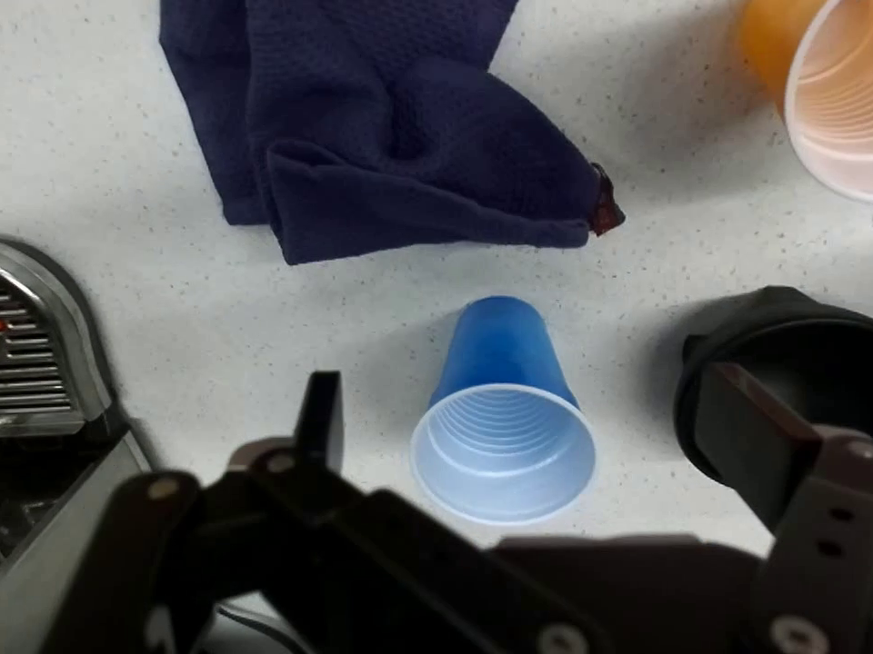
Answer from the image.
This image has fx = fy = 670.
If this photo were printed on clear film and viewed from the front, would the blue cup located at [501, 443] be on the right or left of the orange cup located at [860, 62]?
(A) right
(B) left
B
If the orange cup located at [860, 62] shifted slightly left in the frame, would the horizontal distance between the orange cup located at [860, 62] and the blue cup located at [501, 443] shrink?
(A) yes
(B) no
A
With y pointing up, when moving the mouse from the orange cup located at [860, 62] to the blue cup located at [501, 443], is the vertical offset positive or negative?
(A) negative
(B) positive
A
